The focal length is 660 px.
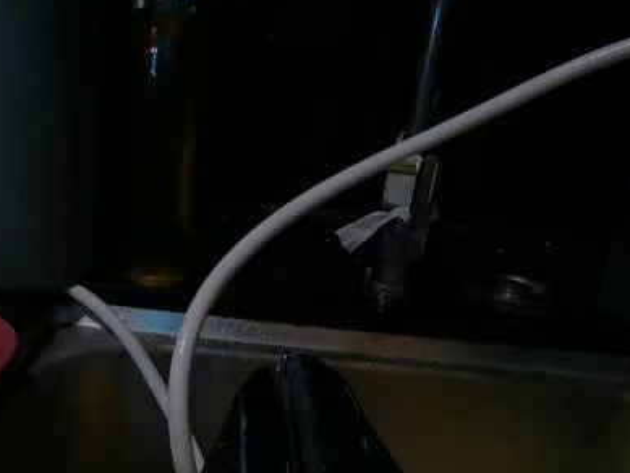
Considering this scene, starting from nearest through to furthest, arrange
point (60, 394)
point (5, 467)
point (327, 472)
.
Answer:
point (327, 472), point (5, 467), point (60, 394)

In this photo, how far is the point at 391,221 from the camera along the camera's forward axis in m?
0.507

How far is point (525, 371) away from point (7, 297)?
15.20 inches

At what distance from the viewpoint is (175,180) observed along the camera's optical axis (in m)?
0.489

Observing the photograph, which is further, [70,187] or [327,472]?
[70,187]

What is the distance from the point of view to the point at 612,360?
0.526 meters

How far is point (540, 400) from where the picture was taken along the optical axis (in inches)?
19.69

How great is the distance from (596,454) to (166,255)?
1.179 ft

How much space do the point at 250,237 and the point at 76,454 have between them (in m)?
0.207

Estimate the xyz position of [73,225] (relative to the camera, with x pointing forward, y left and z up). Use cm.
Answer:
(46.1, 17.6, 0.8)

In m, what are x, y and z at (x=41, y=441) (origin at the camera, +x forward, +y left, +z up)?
(0.399, 0.178, -0.133)

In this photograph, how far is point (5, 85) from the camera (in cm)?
40.6

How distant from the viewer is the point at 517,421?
502 mm

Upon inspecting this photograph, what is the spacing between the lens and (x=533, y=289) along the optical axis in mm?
567

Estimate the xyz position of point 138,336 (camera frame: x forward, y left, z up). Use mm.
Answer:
(471, 132, -74)

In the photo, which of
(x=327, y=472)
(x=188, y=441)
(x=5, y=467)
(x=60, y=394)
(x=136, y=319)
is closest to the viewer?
(x=327, y=472)

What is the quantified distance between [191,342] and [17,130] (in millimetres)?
202

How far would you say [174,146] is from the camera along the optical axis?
481 millimetres

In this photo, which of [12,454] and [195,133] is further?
[195,133]

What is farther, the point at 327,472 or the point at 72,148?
the point at 72,148

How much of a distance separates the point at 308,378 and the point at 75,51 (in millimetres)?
397

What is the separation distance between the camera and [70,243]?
46.3 centimetres

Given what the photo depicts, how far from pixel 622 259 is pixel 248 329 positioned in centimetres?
31.0
